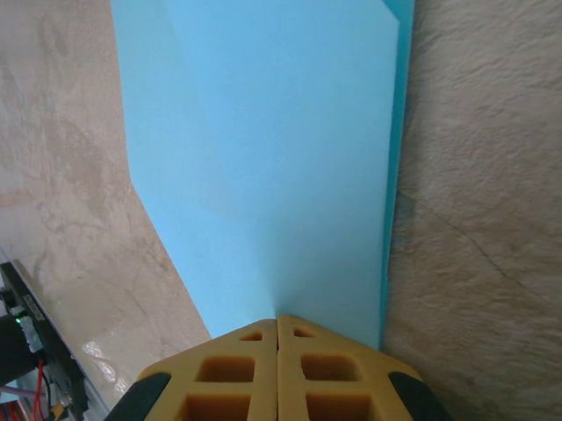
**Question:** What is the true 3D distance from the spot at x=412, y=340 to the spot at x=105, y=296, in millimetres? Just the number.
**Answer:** 176

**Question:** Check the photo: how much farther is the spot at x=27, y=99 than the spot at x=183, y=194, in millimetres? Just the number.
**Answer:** 80

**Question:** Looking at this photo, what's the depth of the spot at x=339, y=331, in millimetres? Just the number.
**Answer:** 79

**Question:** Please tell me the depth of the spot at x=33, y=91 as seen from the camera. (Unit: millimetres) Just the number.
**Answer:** 178

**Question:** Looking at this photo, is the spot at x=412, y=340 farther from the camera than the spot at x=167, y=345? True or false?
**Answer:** False

